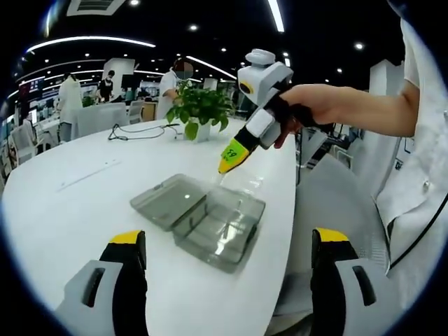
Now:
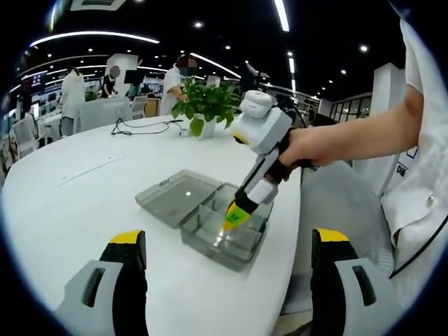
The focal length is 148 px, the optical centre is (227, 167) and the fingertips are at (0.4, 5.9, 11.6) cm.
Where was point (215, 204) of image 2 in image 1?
[207, 207]
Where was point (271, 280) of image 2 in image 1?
[266, 281]
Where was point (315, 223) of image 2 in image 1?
[309, 223]
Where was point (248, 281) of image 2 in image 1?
[240, 283]
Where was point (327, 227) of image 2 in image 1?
[326, 227]
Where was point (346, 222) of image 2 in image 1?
[341, 222]
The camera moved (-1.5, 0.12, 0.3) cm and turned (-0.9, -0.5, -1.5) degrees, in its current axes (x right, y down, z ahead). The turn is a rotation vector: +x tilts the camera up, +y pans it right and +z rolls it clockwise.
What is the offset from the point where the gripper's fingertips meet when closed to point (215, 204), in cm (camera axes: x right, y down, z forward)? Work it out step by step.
Match in image 1: (207, 207)
Lens distortion: small
Corrected for the turn = (207, 207) rotated by (0.9, 0.5, 1.5) degrees = (207, 204)
Parallax in x = 207 - 215 = -8 px, too small to triangulate
Depth by eye ~ 29.6 cm
Right of the camera ~ -2.5 cm
Down from the camera ~ 7.6 cm
From the fingertips = (right, down, depth) - fingertips = (-2.5, 7.6, 29.6) - (0.4, 5.9, 11.6) = (-2.9, 1.7, 18.0) cm
If I closed now, would that point be between the fingertips? no
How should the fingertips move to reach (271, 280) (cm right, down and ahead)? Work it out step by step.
Match in image 1: (266, 281)
Lens distortion: too large to triangulate
Depth by eye ~ 17.1 cm
Right of the camera ~ 6.8 cm
Down from the camera ~ 17.5 cm
From the fingertips = (right, down, depth) - fingertips = (6.8, 17.5, 17.1) - (0.4, 5.9, 11.6) = (6.4, 11.6, 5.5) cm
If I closed now, would that point be between the fingertips? no
